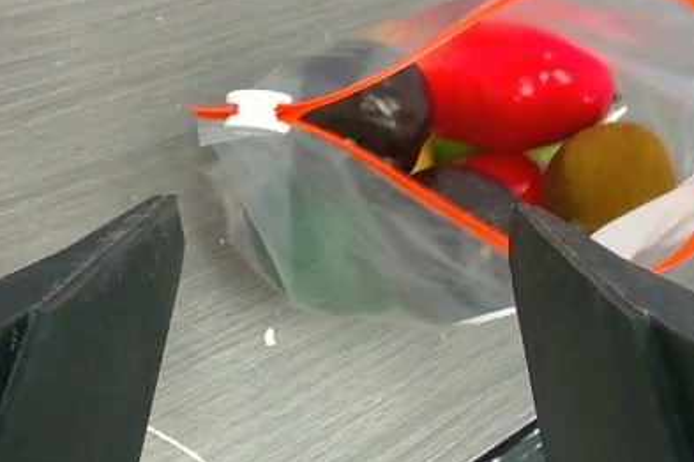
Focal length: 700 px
### Hit the red fruit seen at [516, 89] from its right side, as seen in the image: would it move toward the picture's middle?
yes

### Would pulling the red fruit seen at [516, 89] to the left bring it closer to the centre of the photo?
yes

